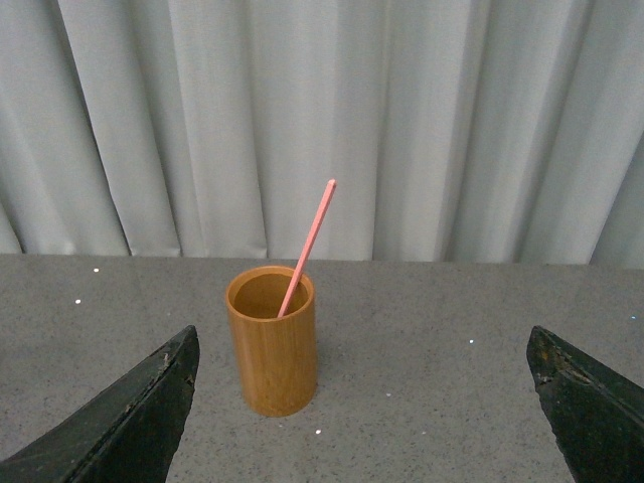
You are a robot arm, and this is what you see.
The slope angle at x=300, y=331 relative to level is 90°.
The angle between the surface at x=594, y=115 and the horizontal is 87°.
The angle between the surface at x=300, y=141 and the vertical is 1°.
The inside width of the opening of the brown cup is 7.4cm.
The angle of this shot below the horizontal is 31°.
